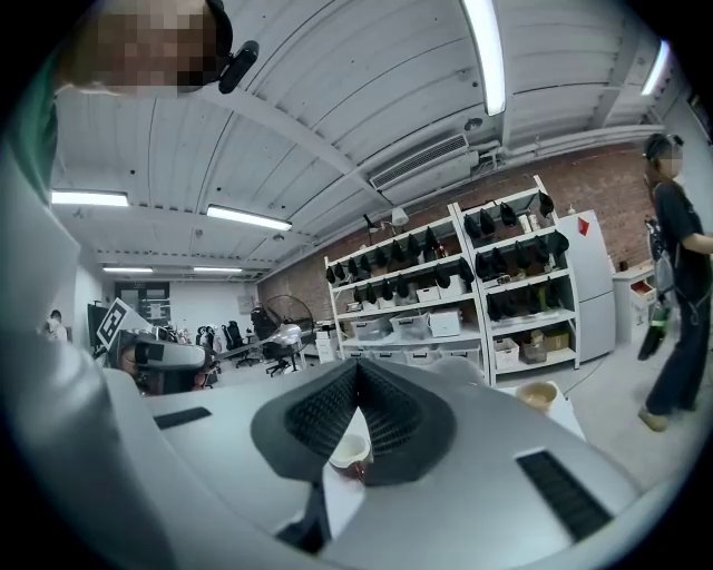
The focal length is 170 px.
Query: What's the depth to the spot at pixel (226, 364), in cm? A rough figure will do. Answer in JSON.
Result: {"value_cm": 386}
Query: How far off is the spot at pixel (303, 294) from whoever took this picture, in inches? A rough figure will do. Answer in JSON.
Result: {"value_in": 177}
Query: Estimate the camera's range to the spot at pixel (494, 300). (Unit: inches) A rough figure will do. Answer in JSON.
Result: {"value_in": 55}
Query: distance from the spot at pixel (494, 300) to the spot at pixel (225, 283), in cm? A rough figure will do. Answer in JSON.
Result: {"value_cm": 663}
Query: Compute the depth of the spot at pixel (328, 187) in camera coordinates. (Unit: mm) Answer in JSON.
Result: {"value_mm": 2378}
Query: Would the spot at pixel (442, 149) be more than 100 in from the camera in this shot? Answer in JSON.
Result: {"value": false}
